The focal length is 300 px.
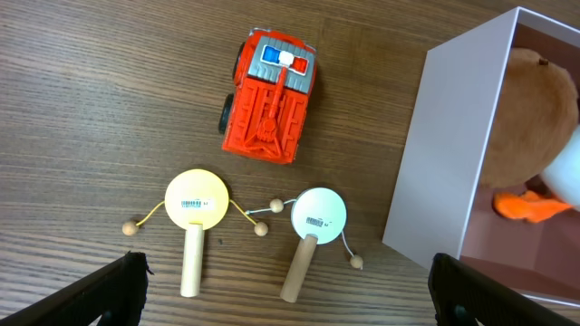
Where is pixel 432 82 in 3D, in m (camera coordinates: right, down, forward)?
(0.128, -0.073, 0.263)

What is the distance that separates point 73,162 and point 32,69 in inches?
2.94

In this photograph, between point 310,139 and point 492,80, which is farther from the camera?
point 310,139

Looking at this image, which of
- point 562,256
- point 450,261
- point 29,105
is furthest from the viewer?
point 562,256

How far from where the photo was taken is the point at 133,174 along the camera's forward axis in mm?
235

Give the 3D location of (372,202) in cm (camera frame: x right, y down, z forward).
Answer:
(7.8, 3.7, 28.0)

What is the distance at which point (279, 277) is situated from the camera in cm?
26.4

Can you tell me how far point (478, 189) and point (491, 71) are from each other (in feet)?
0.485

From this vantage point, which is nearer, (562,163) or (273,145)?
(273,145)

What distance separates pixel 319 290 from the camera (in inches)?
10.73

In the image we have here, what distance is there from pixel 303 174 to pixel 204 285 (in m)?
0.128

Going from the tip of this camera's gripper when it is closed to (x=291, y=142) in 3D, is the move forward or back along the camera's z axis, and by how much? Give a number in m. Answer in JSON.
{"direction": "forward", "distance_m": 0.097}

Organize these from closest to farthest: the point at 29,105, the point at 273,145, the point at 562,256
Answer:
the point at 273,145
the point at 29,105
the point at 562,256

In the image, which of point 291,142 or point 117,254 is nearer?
point 291,142

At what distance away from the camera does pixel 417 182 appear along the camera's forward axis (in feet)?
0.815

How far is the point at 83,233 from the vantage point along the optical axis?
23.0cm

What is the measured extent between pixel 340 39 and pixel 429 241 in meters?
0.186

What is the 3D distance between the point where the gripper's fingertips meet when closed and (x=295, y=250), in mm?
177

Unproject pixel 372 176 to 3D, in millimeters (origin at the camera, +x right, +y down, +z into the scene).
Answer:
(77, 12, 278)

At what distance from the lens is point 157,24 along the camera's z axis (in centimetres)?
23.4

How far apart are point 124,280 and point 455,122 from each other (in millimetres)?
231

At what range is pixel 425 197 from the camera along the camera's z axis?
234 mm

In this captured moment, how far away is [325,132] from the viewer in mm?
267

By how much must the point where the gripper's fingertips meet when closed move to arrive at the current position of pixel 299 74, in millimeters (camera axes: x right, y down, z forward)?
(7, -91, 94)

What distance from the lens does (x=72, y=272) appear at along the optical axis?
230 millimetres

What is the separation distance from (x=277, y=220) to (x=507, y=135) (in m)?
0.192

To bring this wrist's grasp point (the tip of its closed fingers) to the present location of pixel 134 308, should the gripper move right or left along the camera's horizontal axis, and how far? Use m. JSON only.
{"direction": "left", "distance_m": 0.046}
